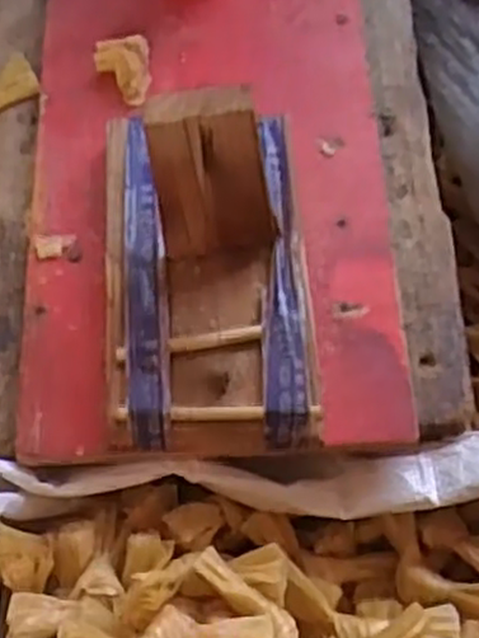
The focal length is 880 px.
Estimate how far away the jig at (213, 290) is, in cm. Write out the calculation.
Edges: (159, 96), (165, 451)
Physical size ≈ 14.4 cm
Apparent size = √((165 − 159)² + (451 − 96)²) = 355 px
Distance = focal length × physical size ÷ apparent size = 880 × 14.4 ÷ 355 = 35.7 cm
